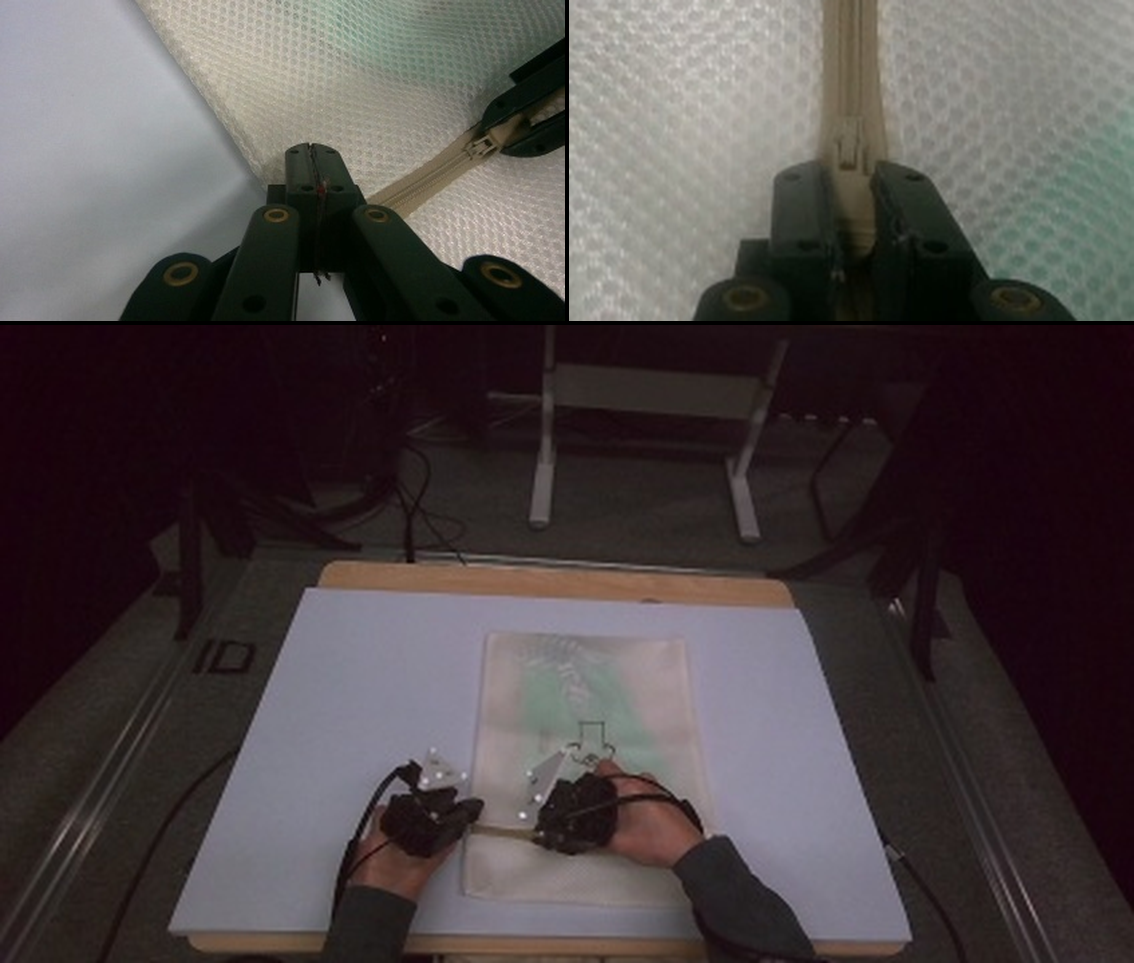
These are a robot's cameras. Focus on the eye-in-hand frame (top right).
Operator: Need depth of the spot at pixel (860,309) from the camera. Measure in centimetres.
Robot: I'd estimate 9.3 cm.
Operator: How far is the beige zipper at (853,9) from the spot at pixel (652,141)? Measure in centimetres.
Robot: I'd say 4.8 cm.
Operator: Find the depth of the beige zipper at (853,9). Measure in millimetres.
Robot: It's roughly 105 mm from the lens.
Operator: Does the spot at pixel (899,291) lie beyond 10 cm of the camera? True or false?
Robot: false
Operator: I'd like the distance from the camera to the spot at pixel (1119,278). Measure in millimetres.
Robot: 120 mm.
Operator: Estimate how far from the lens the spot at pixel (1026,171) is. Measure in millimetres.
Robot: I'd estimate 122 mm.
